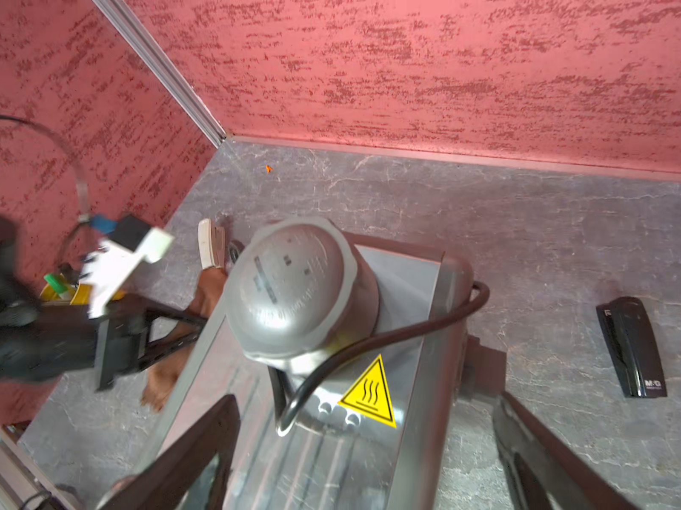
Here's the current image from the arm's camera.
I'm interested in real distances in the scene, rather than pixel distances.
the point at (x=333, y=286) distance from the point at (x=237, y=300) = 48 millimetres
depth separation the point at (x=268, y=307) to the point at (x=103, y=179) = 518 millimetres
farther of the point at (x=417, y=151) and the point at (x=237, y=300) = The point at (x=417, y=151)
